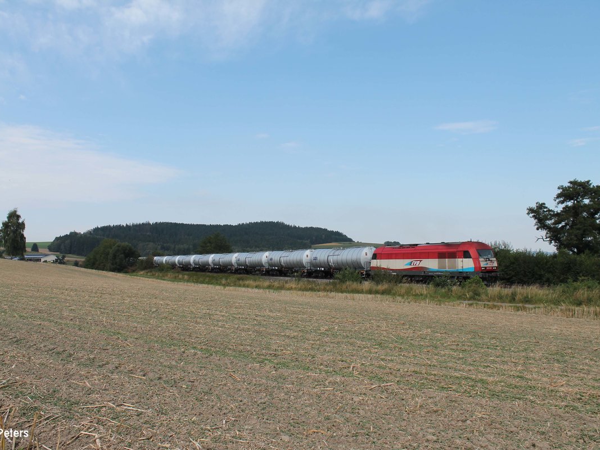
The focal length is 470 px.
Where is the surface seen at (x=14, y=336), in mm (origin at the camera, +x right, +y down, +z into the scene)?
(-6359, 2494, 10473)

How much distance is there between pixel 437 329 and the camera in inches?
560

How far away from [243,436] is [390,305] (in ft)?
59.0

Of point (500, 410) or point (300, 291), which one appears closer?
point (500, 410)

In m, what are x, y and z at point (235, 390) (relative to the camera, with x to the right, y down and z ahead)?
(-1.00, 2.56, 7.27)

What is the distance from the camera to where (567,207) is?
53.9 m

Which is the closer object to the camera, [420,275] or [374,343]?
[374,343]

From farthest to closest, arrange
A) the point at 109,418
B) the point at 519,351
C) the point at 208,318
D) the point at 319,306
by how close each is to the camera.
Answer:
the point at 319,306 → the point at 208,318 → the point at 519,351 → the point at 109,418

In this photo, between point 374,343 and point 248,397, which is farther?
point 374,343

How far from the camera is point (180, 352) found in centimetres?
972

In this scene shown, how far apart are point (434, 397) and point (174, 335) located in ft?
22.3

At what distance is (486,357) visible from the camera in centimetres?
1039

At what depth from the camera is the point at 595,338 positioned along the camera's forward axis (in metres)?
13.8

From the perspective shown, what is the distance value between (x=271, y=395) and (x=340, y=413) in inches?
44.7

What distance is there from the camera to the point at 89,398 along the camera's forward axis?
6690 mm

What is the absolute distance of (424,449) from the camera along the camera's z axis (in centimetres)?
556

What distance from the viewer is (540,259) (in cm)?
3963

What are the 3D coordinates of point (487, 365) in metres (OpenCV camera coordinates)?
(3.79, 2.85, 9.56)

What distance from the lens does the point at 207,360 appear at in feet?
29.7

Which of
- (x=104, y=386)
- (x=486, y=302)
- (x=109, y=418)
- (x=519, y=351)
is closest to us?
(x=109, y=418)

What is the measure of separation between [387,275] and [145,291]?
18642 mm

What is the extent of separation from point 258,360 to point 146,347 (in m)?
2.60

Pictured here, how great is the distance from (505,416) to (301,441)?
305cm
